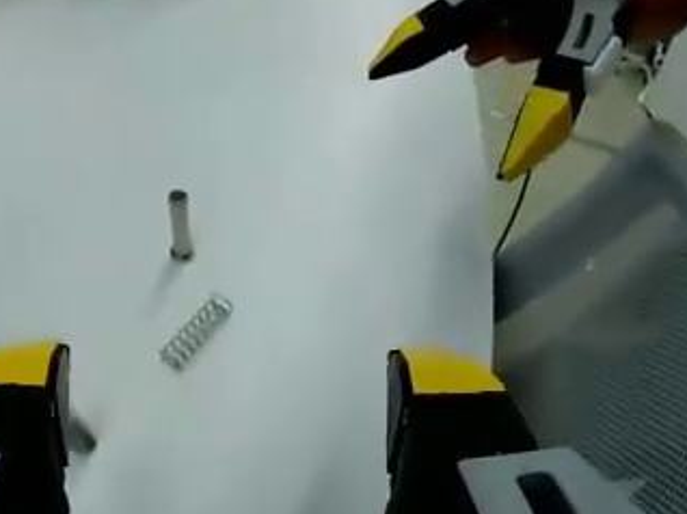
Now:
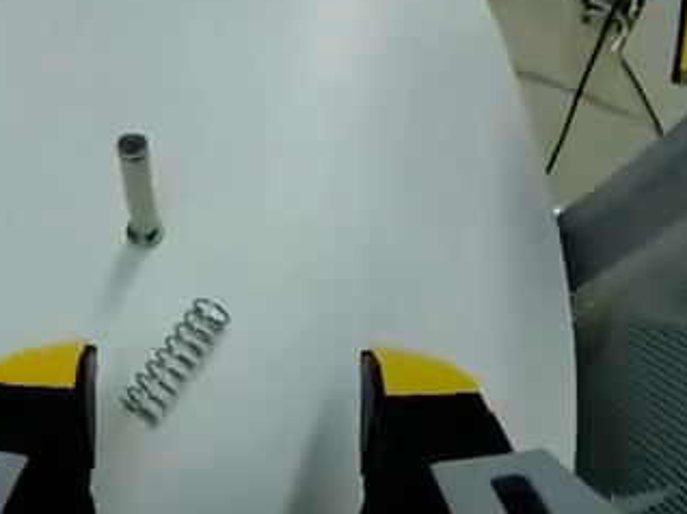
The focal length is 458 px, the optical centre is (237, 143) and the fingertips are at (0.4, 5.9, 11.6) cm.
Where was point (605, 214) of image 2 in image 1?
[528, 259]
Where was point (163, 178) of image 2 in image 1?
[197, 219]
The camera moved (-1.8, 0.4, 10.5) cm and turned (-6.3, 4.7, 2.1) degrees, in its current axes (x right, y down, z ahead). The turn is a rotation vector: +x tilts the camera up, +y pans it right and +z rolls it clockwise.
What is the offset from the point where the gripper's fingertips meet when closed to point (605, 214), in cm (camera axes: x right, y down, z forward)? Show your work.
Same point in image 1: (528, 259)
Lens distortion: too large to triangulate
Depth by eye ≈ 19.7 cm
Right of the camera ≈ 21.1 cm
Down from the camera ≈ 4.1 cm
Offset = (right, down, depth) − fingertips = (21.1, 4.1, 19.7) − (0.4, 5.9, 11.6) = (20.7, -1.8, 8.1) cm
Between the fingers? no
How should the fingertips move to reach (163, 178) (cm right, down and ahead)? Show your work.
Same point in image 1: (197, 219)
Lens distortion: small
Corrected for the turn = (197, 219) rotated by (6.3, -4.7, -2.1) degrees = (161, 171)
Shift in y = 171 − 178 = -7 px, too small to triangulate
Depth by eye ≈ 22.5 cm
Right of the camera = (x − centre x) × depth / focal length = (163 − 237) × 22.5 / 458 = -3.6 cm
Down from the camera = (y − centre y) × depth / focal length = (178 − 143) × 22.5 / 458 = 1.7 cm
Offset = (right, down, depth) − fingertips = (-3.6, 1.7, 22.5) − (0.4, 5.9, 11.6) = (-4.0, -4.2, 10.9) cm
Between the fingers? no
